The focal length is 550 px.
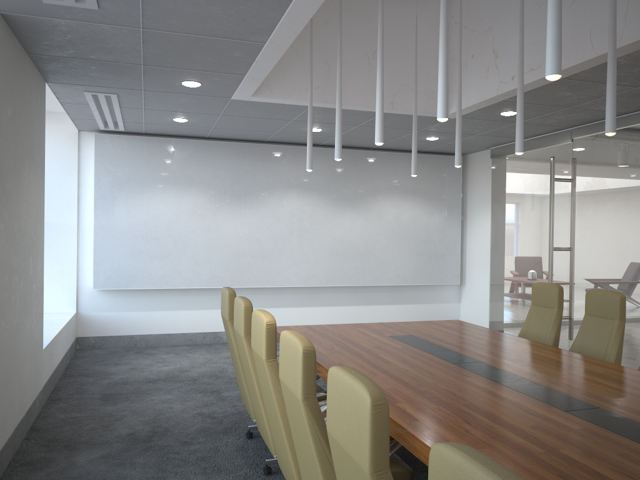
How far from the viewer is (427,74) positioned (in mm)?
7135

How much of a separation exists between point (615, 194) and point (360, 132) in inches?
145

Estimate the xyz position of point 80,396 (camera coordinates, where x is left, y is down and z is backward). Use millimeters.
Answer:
(2749, 1796, -6358)

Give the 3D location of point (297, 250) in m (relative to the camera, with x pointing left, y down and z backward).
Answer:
(0.40, 0.19, -9.74)

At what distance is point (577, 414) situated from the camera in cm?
314

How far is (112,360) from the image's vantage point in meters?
8.17

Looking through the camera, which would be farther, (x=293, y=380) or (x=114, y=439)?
(x=114, y=439)

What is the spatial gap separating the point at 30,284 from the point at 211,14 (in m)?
3.14

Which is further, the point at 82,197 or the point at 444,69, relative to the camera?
the point at 82,197

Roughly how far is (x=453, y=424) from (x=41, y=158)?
4.96 meters

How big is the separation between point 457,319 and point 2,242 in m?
8.59

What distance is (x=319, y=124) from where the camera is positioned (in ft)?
26.6

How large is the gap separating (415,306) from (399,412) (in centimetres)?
767

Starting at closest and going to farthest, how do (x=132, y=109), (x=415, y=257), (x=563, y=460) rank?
(x=563, y=460) < (x=132, y=109) < (x=415, y=257)

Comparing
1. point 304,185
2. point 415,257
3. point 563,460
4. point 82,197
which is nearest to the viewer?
point 563,460

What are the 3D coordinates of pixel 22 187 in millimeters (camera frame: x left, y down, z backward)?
(2647, -470, -4936)

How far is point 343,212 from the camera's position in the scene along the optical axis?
9.99m

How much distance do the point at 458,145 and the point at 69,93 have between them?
4.48 metres

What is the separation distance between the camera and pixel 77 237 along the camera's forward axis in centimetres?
885

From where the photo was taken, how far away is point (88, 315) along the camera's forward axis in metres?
8.93

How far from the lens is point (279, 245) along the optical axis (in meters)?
9.65

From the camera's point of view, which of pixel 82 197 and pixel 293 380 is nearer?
pixel 293 380

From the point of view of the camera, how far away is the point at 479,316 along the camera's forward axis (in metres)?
10.3
